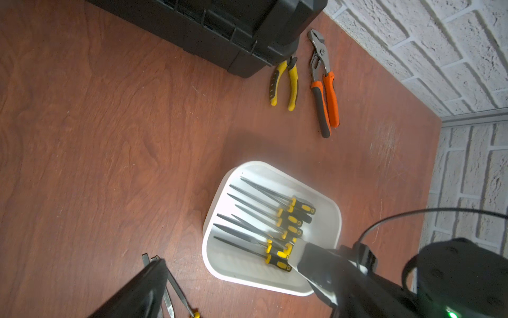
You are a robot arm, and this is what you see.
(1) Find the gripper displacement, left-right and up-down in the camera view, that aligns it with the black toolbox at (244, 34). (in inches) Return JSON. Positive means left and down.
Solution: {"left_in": 0.2, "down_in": -4.6}
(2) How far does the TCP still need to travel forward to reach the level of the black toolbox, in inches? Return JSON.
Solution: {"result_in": 6.8}
